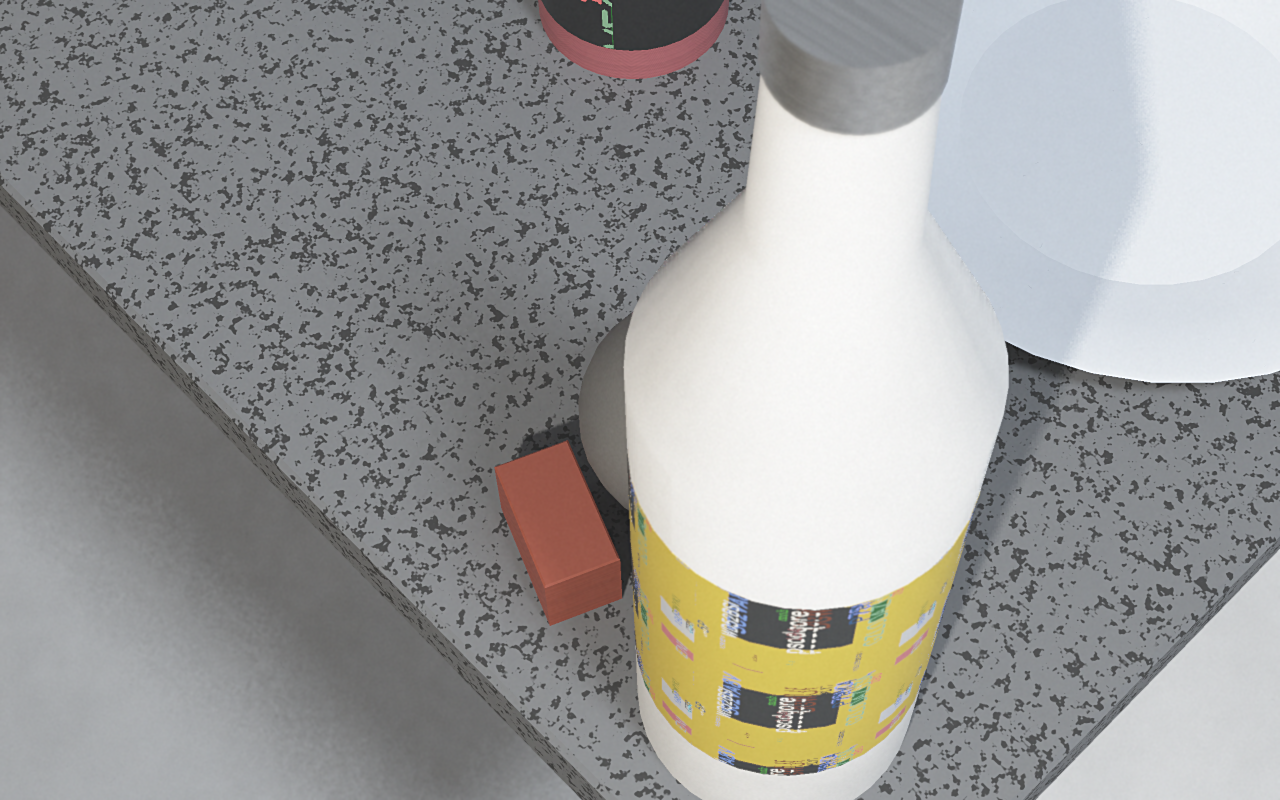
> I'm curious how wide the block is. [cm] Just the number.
2.5
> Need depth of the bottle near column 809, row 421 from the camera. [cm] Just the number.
37.5
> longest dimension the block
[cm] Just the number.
4.7
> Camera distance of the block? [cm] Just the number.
56.6
